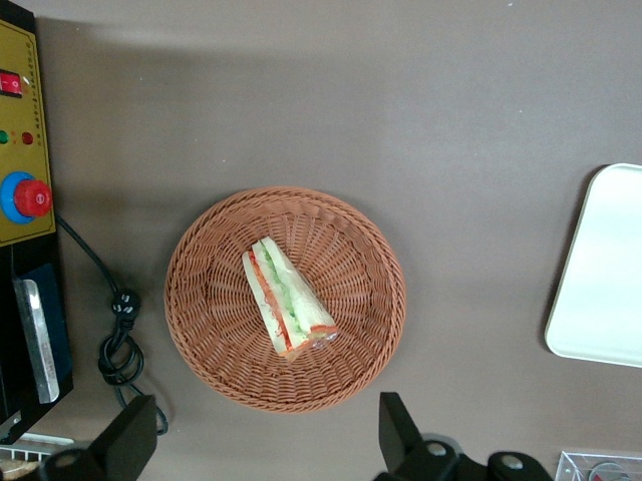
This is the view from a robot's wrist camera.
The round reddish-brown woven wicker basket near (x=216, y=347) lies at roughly 20.3 inches from the camera.
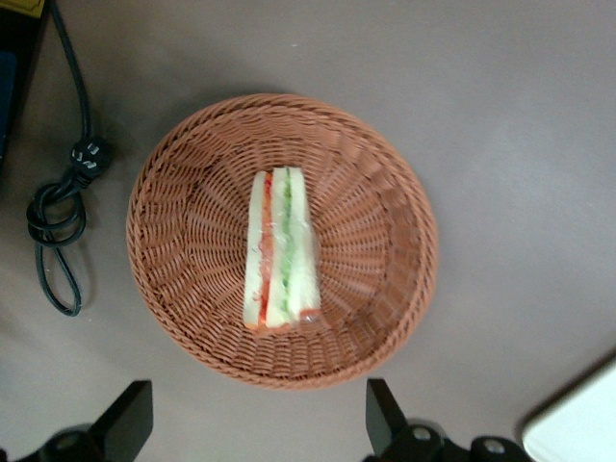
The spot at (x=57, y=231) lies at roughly 16.6 inches from the camera.
